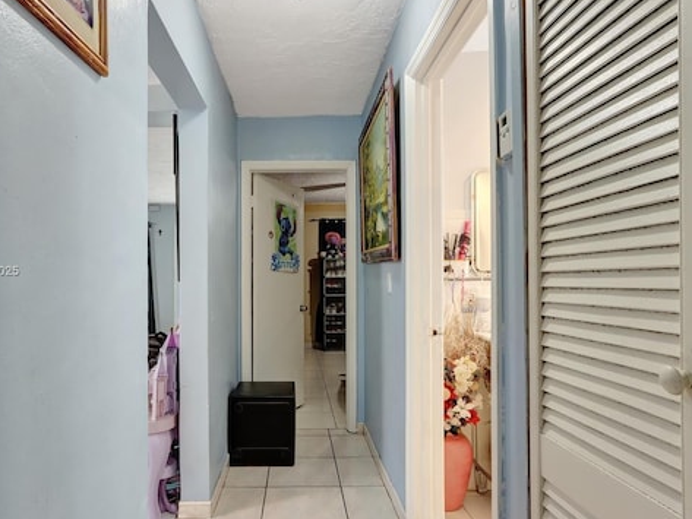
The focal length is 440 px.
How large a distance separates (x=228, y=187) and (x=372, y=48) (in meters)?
1.28

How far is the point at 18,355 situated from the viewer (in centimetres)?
67

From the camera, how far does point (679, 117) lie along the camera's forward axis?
66 cm

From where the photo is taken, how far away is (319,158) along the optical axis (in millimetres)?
3566

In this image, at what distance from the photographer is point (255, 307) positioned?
355 cm

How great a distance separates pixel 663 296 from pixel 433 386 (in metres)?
1.45

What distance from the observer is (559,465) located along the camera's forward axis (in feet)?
2.99

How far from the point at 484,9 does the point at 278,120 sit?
2.26 m

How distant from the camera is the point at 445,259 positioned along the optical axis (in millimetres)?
2670

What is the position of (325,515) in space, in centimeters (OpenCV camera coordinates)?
(-12, 135, 229)

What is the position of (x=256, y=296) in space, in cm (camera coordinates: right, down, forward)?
(-75, 30, 357)

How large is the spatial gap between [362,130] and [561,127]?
100 inches

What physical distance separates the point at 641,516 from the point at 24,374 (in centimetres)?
101

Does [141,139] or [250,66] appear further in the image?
[250,66]

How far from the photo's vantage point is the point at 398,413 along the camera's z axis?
230 cm

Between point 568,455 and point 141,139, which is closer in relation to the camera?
point 568,455

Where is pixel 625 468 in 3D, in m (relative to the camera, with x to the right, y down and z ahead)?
(0.45, 0.34, 0.76)

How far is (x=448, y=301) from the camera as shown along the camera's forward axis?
2626 mm

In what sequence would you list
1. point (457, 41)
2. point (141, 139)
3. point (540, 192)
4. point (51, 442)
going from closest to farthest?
point (51, 442)
point (540, 192)
point (141, 139)
point (457, 41)

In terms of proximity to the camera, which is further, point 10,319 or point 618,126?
point 618,126

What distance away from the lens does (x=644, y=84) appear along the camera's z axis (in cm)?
73

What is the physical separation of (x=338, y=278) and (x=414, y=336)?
18.5ft

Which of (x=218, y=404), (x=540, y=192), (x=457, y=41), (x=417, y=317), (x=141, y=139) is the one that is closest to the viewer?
(x=540, y=192)
